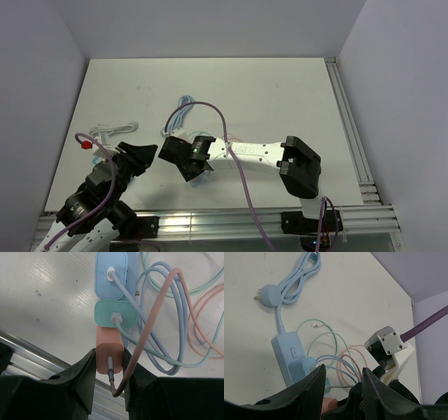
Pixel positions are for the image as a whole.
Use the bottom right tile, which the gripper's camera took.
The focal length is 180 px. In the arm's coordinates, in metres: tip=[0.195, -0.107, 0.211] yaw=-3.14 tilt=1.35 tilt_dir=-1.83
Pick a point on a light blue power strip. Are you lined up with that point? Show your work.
Light blue power strip: pixel (288, 353)
Going straight down, the gripper lands at: (247, 388)
Offset right in the image ≈ 0.045 m
Offset up in the image ≈ 0.064 m
Image right, in the arm's axes = (cos(yaw), sin(yaw)) = (cos(-3.14), sin(-3.14)) = (-1.000, -0.002)
Image up, in the arm's axes = (-sin(yaw), cos(yaw)) = (0.002, -1.000)
Move = offset right × image right + offset up × image up = 0.045 × (-1.000, -0.002) + 0.064 × (0.002, -1.000) = (-0.045, -0.064) m
Goal = tip + move = (0.195, -0.107) + (-0.045, -0.064) = (0.150, -0.171) m
Length of the move = √((-0.045)² + (-0.064)²) = 0.078 m
Lined up (within 0.02 m)? 0.078 ≥ 0.02, so no
